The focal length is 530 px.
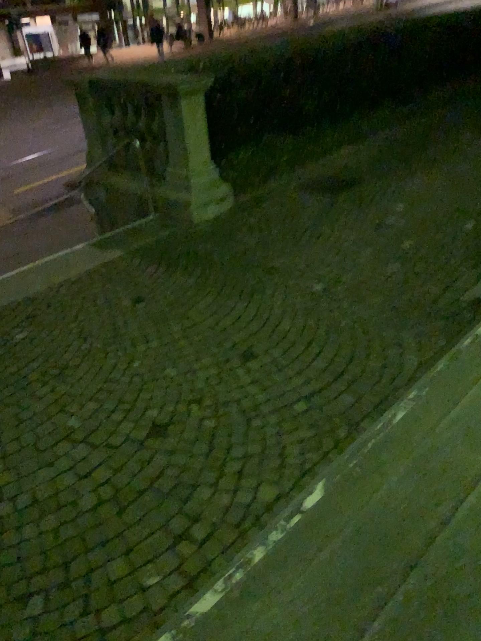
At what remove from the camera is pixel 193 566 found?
7.29 feet

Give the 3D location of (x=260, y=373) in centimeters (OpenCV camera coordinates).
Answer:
(13, 38, 337)

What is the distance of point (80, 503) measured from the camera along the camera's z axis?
264 cm

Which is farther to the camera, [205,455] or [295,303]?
[295,303]

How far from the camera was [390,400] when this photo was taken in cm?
297

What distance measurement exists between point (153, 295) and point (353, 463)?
2557 mm

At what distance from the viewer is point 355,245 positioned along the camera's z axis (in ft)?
15.1

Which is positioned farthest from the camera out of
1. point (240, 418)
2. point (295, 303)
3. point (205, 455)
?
point (295, 303)

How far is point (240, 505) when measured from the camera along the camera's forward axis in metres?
2.49

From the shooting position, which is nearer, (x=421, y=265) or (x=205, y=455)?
(x=205, y=455)

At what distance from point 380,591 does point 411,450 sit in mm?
790

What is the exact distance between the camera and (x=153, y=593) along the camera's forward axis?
2.13 metres

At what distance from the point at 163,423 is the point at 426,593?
1787mm

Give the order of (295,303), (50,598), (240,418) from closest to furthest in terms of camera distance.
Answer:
1. (50,598)
2. (240,418)
3. (295,303)

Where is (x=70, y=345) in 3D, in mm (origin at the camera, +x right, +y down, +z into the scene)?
(-1271, 240, 3977)

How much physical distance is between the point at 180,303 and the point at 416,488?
2.64m

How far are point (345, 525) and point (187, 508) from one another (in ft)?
2.62

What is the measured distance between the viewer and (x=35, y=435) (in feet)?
10.3

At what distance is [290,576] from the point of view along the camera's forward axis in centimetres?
203

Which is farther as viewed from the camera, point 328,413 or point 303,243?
point 303,243

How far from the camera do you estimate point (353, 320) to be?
12.6ft

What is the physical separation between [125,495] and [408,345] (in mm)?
1998

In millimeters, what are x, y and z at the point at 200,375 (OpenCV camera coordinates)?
(-253, 403, 3438)
